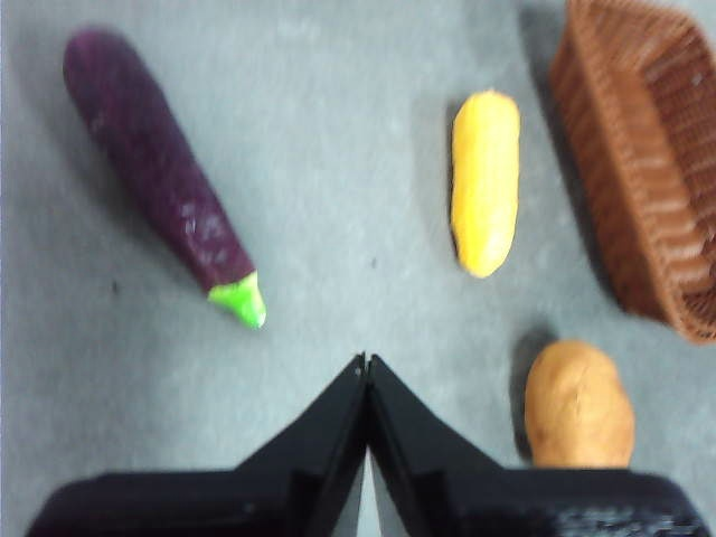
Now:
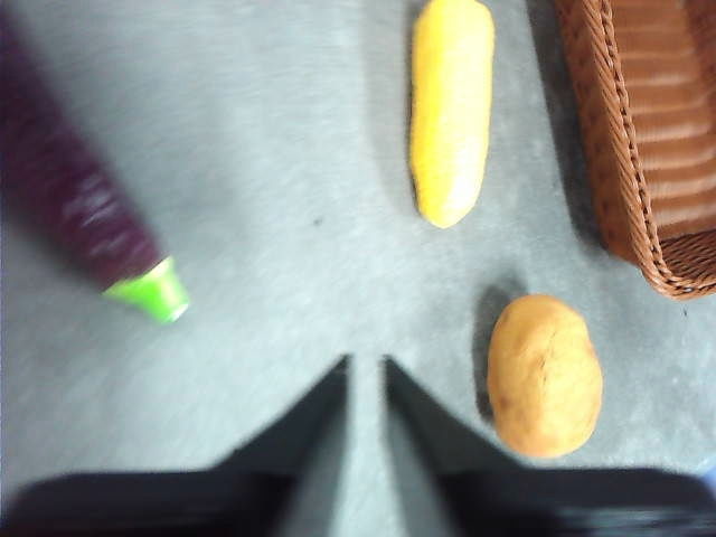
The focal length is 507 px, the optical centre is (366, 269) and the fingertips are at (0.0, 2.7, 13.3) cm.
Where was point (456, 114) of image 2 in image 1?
[490, 183]
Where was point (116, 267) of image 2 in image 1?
[221, 274]
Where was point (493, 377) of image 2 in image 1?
[530, 412]
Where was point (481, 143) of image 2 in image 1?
[511, 208]
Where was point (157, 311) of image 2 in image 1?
[247, 314]
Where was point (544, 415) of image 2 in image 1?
[579, 443]
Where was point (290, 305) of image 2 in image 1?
[349, 329]
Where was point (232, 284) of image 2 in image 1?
[303, 306]
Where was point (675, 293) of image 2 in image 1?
[695, 338]
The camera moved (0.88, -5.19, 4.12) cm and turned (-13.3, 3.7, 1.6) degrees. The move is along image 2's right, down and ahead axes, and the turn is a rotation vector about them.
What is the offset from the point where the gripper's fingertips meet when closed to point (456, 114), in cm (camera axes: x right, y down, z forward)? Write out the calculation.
Match in image 1: (490, 183)
Lens distortion: small
Corrected for the turn = (490, 183) rotated by (13.3, -3.7, -1.6) degrees = (459, 53)
Parallax in y = 53 − 114 = -61 px
Pixels from centre = 53 − 269 = -216 px
Depth = (focal length × move down − pixels from centre × move ahead) / parallax = (507 × (-5.19) − (-216) × 4.12) / (-61) = (-2631.33 − (-889.92)) / (-61) = -1741.41 / (-61) = 28.5 cm
Right of the camera = (x − centre x) × depth / focal length = (456 − 366) × 28.5 / 507 = 5.1 cm
Down from the camera = (y − centre y) × depth / focal length = (114 − 269) × 28.5 / 507 = -8.7 cm
From the fingertips = (right, down, depth) − fingertips = (5.1, -8.7, 28.5) − (0.0, 2.7, 13.3) = (5.1, -11.4, 15.2) cm
Would closing now pinch that exact spot? no
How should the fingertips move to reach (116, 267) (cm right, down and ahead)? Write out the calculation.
Match in image 1: (221, 274)
Lens distortion: small
Corrected for the turn = (221, 274) rotated by (13.3, -3.7, -1.6) degrees = (179, 158)
Parallax in y = 158 − 267 = -109 px
Pixels from centre = 158 − 269 = -111 px
Depth = (focal length × move down − pixels from centre × move ahead) / parallax = (507 × (-5.19) − (-111) × 4.12) / (-109) = (-2631.33 − (-457.32)) / (-109) = -2174.01 / (-109) = 19.9 cm
Right of the camera = (x − centre x) × depth / focal length = (116 − 366) × 19.9 / 507 = -9.8 cm
Down from the camera = (y − centre y) × depth / focal length = (267 − 269) × 19.9 / 507 = -0.1 cm
From the fingertips = (right, down, depth) − fingertips = (-9.8, -0.1, 19.9) − (0.0, 2.7, 13.3) = (-9.8, -2.8, 6.6) cm
Would closing now pinch that exact spot? no
